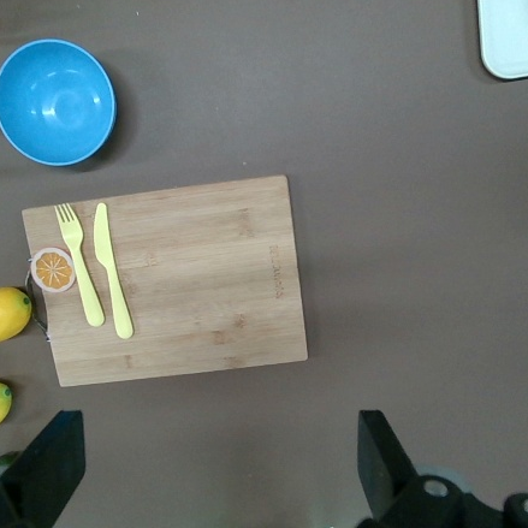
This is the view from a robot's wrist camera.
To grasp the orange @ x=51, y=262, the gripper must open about 0.054 metres.
